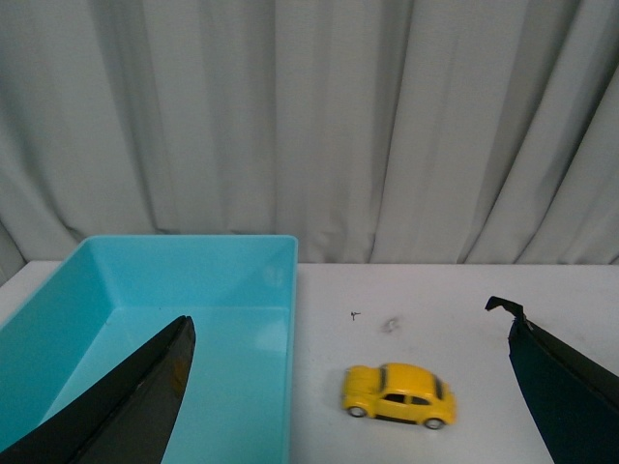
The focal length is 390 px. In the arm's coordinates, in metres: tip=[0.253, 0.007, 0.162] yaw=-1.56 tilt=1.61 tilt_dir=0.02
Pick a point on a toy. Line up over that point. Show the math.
Toy: at (397, 394)
Spot straight below the gripper: below the picture
Gap right in the picture ≈ 0.076 m
Gap up in the picture ≈ 0.164 m
Picture right, in the arm's axes = (cos(yaw), sin(yaw)) = (cos(-1.56), sin(-1.56)) = (0.011, -1.000)
Picture up, in the arm's axes = (-sin(yaw), cos(yaw)) = (1.000, 0.011)
Move = gap right * picture right + gap up * picture up = 0.076 * (0.011, -1.000) + 0.164 * (1.000, 0.011) = (0.165, -0.074) m
Target = tip + move = (0.253, 0.007) + (0.165, -0.074) = (0.418, -0.067) m
Length of the move = sqrt(0.165^2 + (-0.074)^2) = 0.181 m
Lined up already (within 0.02 m)? 0.181 >= 0.02, so no
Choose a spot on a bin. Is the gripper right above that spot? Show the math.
Bin: at (146, 330)
Spot straight below the gripper: below the picture
Gap right in the picture ≈ -0.195 m
Gap up in the picture ≈ 0.270 m
Picture right, in the arm's axes = (cos(yaw), sin(yaw)) = (cos(-1.56), sin(-1.56)) = (0.011, -1.000)
Picture up, in the arm's axes = (-sin(yaw), cos(yaw)) = (1.000, 0.011)
Move = gap right * picture right + gap up * picture up = -0.195 * (0.011, -1.000) + 0.270 * (1.000, 0.011) = (0.268, 0.198) m
Target = tip + move = (0.253, 0.007) + (0.268, 0.198) = (0.521, 0.205) m
Length of the move = sqrt(0.268^2 + 0.198^2) = 0.333 m
Lined up (within 0.02 m)? 0.333 >= 0.02, so no
